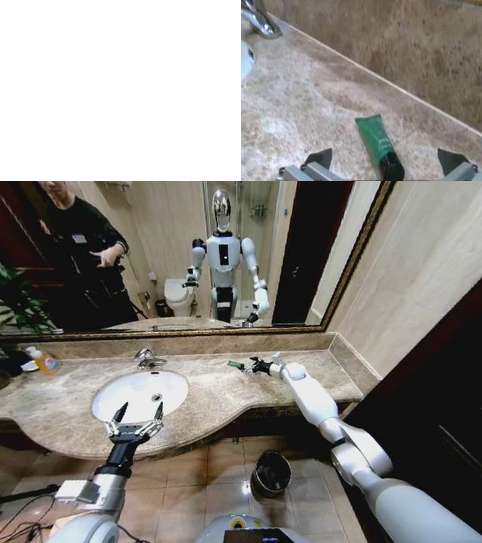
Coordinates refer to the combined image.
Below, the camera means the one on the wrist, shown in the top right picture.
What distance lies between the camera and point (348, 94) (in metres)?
0.378

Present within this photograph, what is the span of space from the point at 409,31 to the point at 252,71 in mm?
308

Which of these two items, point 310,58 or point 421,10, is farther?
point 310,58

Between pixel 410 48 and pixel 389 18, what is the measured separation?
5.4 cm

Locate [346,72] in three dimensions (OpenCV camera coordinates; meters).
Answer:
(-0.028, -0.026, 0.436)

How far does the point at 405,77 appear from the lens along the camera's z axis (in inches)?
14.44

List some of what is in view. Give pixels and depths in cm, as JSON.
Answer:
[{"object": "marble backsplash", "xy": [440, 50], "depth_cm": 30.6}]

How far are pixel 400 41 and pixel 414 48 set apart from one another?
0.093 feet

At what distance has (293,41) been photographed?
566 mm

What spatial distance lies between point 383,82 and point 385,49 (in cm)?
4.5

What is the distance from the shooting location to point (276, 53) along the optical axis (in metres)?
0.517

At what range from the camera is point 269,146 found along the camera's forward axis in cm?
29.5

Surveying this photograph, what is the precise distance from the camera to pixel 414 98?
35.8 cm

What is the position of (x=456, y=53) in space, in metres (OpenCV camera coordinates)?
(0.126, -0.036, 0.289)

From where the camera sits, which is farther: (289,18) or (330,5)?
(289,18)

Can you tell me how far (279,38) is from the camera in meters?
0.587

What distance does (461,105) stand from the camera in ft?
0.981

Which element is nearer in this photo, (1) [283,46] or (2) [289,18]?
(1) [283,46]
